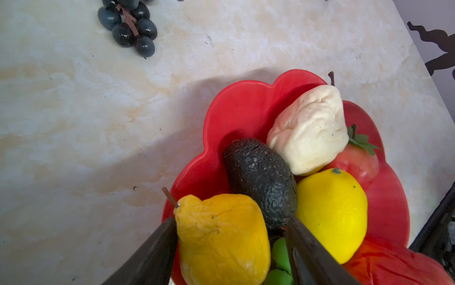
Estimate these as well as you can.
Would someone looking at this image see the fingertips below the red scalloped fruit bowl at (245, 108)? yes
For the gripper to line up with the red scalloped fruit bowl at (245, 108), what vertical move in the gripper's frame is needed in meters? up by 0.042 meters
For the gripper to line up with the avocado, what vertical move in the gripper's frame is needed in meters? up by 0.007 meters
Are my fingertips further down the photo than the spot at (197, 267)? no
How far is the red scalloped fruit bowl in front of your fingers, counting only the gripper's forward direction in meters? 0.084 meters
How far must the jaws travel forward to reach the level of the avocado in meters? 0.036 meters
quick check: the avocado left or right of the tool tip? right
